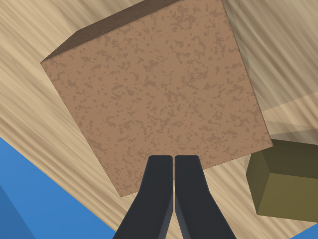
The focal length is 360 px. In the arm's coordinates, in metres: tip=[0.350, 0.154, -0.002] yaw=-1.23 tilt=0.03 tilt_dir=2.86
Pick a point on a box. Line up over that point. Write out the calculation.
Box: pixel (159, 88)
Going straight down, the gripper lands at: (175, 80)
Offset right in the image ≈ -0.011 m
Offset up in the image ≈ -0.005 m
Image right, in the arm's axes = (cos(yaw), sin(yaw)) = (cos(-1.23), sin(-1.23)) = (0.334, -0.942)
Image up, in the arm's axes = (-sin(yaw), cos(yaw)) = (0.942, 0.334)
Move = offset right · image right + offset up · image up = -0.011 · (0.334, -0.942) + (-0.005) · (0.942, 0.334) = (-0.008, 0.009) m
Goal = tip + move = (0.350, 0.154) + (-0.008, 0.009) = (0.342, 0.163) m
Distance to move = √((-0.008)² + 0.009²) = 0.012 m
Lined up before moving (within 0.02 m)? 0.012 < 0.02, so yes
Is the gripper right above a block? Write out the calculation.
Block: pixel (293, 182)
Going straight down, the gripper lands at: (175, 80)
Offset right in the image ≈ 0.095 m
Offset up in the image ≈ -0.098 m
Image right, in the arm's axes = (cos(yaw), sin(yaw)) = (cos(-1.23), sin(-1.23)) = (0.334, -0.942)
Image up, in the arm's axes = (-sin(yaw), cos(yaw)) = (0.942, 0.334)
Move = offset right · image right + offset up · image up = 0.095 · (0.334, -0.942) + (-0.098) · (0.942, 0.334) = (-0.061, -0.122) m
Goal = tip + move = (0.350, 0.154) + (-0.061, -0.122) = (0.289, 0.032) m
Distance to move = √((-0.061)² + (-0.122)²) = 0.136 m
Lined up (within 0.02 m)? 0.136 ≥ 0.02, so no
